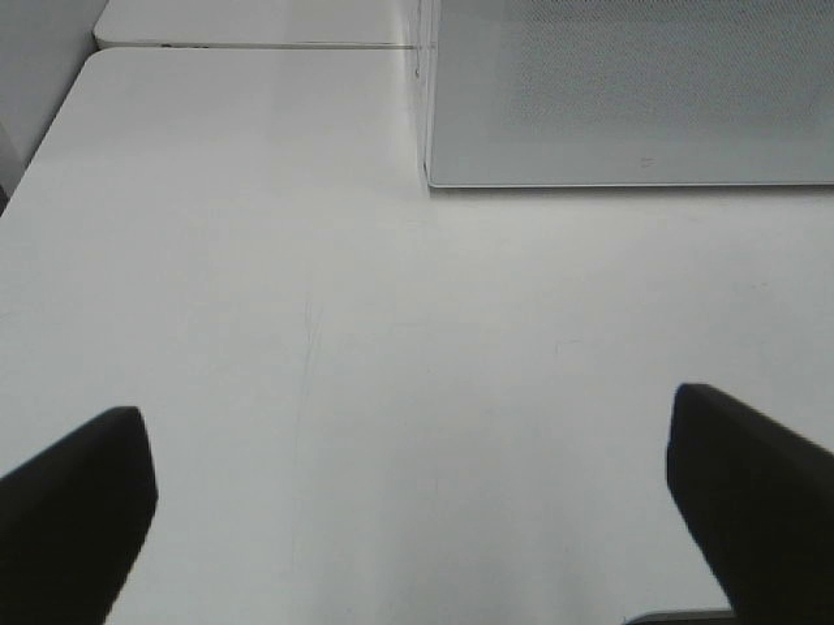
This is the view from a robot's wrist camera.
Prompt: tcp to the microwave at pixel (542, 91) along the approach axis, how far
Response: 382 millimeters

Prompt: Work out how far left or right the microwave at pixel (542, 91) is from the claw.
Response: Right 98 millimeters

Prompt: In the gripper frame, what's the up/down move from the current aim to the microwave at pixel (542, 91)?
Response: Up 37 millimeters

